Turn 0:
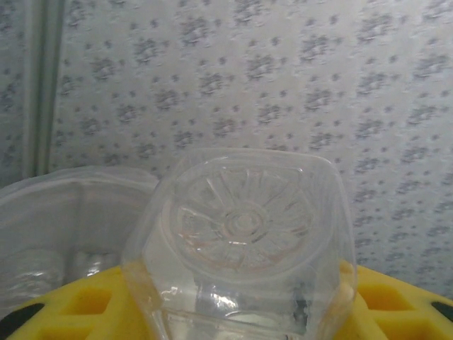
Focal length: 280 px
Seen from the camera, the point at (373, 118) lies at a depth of 493 mm.
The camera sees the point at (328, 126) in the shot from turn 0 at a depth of 509 mm.
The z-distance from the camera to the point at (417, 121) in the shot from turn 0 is 491 mm.
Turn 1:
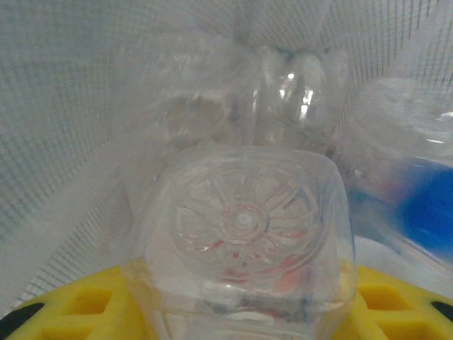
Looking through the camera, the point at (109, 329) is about 54 mm away.
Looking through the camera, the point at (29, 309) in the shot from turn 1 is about 60 mm away.
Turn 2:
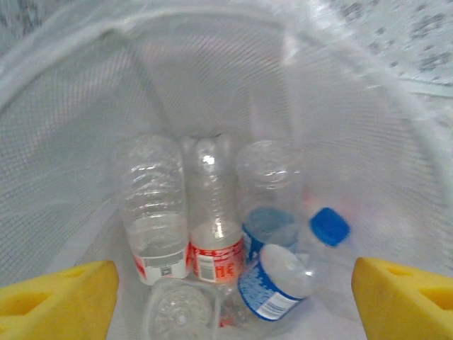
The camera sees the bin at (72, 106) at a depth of 191 mm.
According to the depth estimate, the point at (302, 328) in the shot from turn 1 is 57 mm from the camera.
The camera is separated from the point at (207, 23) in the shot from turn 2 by 183 mm.
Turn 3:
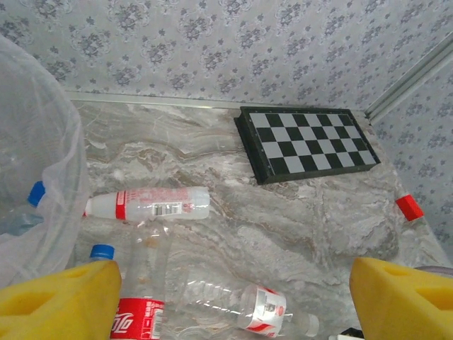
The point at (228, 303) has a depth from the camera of 445 mm.
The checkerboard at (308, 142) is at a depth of 652 mm.
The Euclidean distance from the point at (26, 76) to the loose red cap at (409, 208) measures 794 mm.
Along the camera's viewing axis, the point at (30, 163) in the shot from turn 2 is 179 mm out.
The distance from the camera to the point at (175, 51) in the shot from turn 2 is 202 mm.
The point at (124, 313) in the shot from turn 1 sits 59 mm from the camera.
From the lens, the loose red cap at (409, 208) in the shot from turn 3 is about 693 mm away.
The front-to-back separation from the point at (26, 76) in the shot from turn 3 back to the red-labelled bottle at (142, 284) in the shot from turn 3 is 203 mm.
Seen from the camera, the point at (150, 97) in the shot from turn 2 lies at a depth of 232 mm.
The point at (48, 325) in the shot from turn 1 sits 55 mm from the camera.
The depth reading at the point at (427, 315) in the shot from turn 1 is 57 mm.
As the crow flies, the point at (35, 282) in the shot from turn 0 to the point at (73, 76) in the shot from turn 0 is 336 mm.
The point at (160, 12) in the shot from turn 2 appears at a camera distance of 174 mm.
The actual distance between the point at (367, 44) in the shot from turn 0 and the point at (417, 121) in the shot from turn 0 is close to 179 mm.
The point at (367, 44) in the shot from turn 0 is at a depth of 418 mm.
